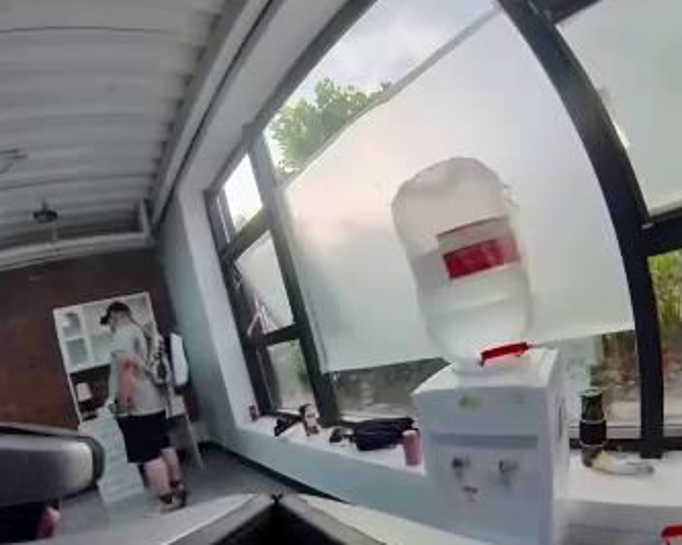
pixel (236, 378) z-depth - 2.49m
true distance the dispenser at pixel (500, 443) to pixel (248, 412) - 2.35m
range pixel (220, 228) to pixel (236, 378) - 1.40m
